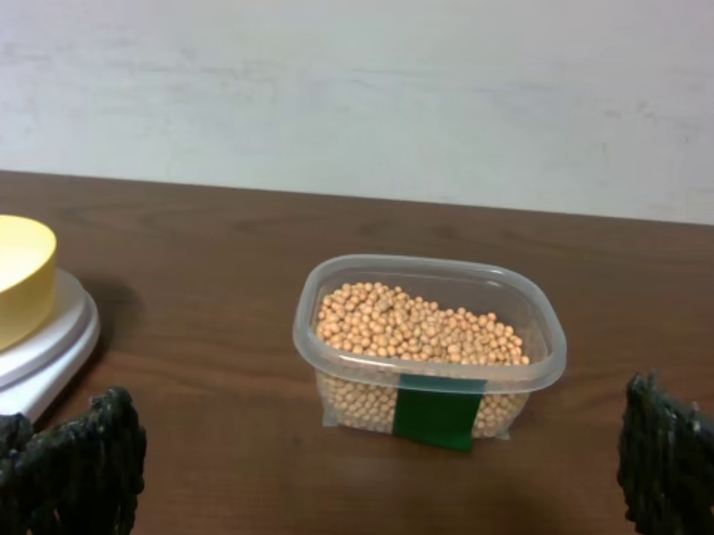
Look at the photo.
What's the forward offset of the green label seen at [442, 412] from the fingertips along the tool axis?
5.6in.

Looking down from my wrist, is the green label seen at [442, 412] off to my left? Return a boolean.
False

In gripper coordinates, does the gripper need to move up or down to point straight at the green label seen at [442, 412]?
Down.

